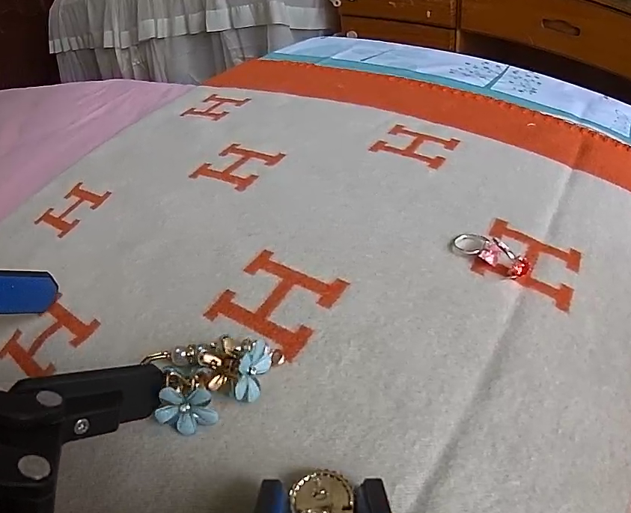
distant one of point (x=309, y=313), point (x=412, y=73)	point (x=412, y=73)
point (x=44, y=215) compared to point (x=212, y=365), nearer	point (x=212, y=365)
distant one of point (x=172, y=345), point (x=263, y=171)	point (x=263, y=171)
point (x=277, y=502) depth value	9.5 cm
